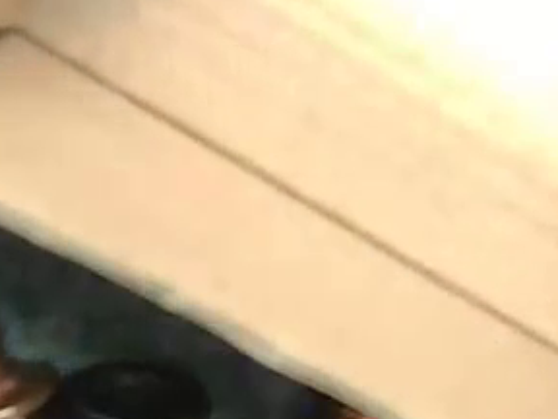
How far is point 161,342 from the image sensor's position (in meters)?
0.108

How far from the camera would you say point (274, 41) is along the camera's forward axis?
0.317 feet

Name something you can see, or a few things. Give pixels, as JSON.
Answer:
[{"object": "box wall", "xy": [299, 264]}]

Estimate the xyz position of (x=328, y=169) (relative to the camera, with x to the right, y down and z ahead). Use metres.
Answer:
(0.005, -0.004, 0.100)

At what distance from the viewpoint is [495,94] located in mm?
101

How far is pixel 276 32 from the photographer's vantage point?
9.6 cm

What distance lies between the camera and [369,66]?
99mm

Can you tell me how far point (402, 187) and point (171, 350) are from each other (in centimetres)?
3.4

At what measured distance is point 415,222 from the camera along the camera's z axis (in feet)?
0.338

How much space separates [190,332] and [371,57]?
3.9 cm

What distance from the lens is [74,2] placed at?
0.305ft

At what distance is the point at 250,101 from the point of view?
9.8 cm

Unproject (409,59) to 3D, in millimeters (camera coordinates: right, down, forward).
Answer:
(14, -16, 99)
